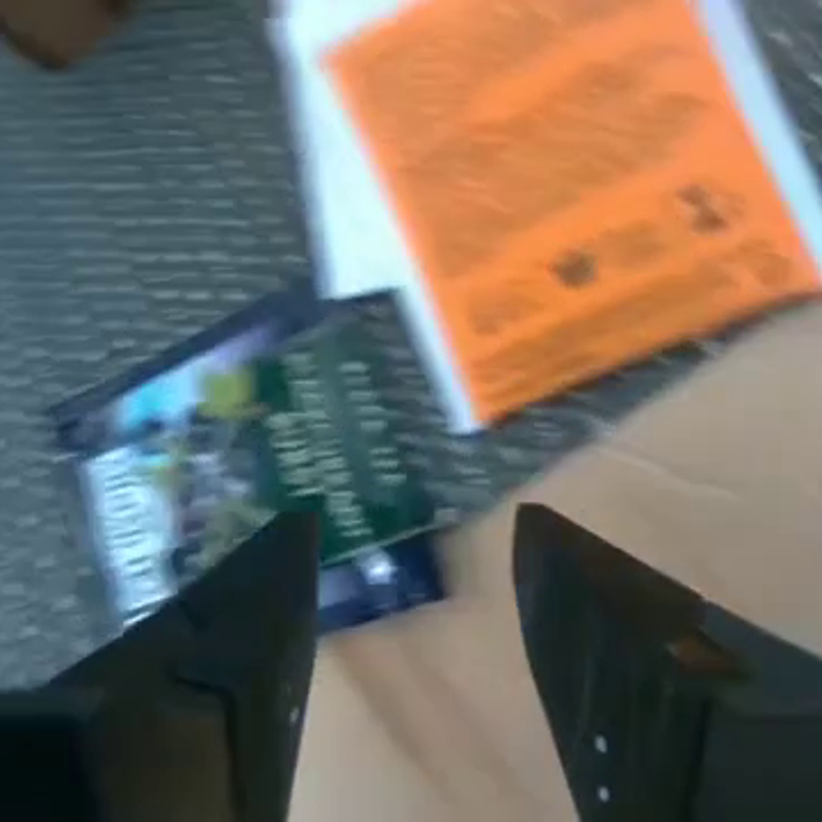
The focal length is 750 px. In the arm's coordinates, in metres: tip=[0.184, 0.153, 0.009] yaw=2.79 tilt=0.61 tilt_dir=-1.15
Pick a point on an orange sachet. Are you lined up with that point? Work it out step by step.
Orange sachet: pixel (567, 186)
Where the gripper would land if lowered vertically: (460, 529)
Offset right in the picture ≈ 0.019 m
Offset up in the picture ≈ 0.054 m
Picture right, in the arm's axes = (cos(yaw), sin(yaw)) = (cos(2.79), sin(2.79)) = (-0.939, 0.344)
Picture up, in the arm's axes = (-sin(yaw), cos(yaw)) = (-0.344, -0.939)
Move = offset right · picture right + offset up · picture up = 0.019 · (-0.939, 0.344) + 0.054 · (-0.344, -0.939) = (-0.036, -0.044) m
New position = tip + move = (0.184, 0.153) + (-0.036, -0.044) = (0.148, 0.109) m
Distance to move = √((-0.036)² + (-0.044)²) = 0.057 m
Lined up (within 0.02 m)? 0.057 ≥ 0.02, so no
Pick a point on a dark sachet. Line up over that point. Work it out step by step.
Dark sachet: pixel (250, 466)
Where the gripper would land if lowered vertically: (460, 529)
Offset right in the picture ≈ -0.041 m
Offset up in the picture ≈ 0.010 m
Picture right, in the arm's axes = (cos(yaw), sin(yaw)) = (cos(2.79), sin(2.79)) = (-0.939, 0.344)
Picture up, in the arm's axes = (-sin(yaw), cos(yaw)) = (-0.344, -0.939)
Move = offset right · picture right + offset up · picture up = -0.041 · (-0.939, 0.344) + 0.010 · (-0.344, -0.939) = (0.035, -0.023) m
New position = tip + move = (0.184, 0.153) + (0.035, -0.023) = (0.219, 0.130) m
Distance to move = √(0.035² + (-0.023)²) = 0.042 m
Lined up before moving (within 0.02 m)? 0.042 ≥ 0.02, so no
